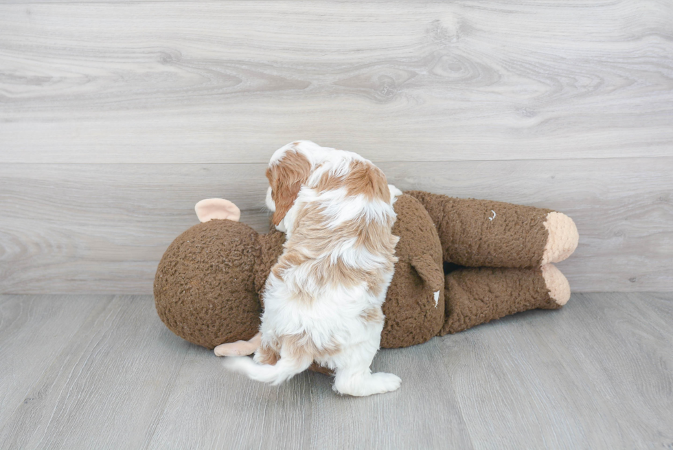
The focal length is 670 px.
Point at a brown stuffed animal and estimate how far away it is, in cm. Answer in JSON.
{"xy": [415, 290], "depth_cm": 82.5}
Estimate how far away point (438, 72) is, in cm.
87.9
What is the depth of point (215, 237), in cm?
81.8
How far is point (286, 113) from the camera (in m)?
0.889
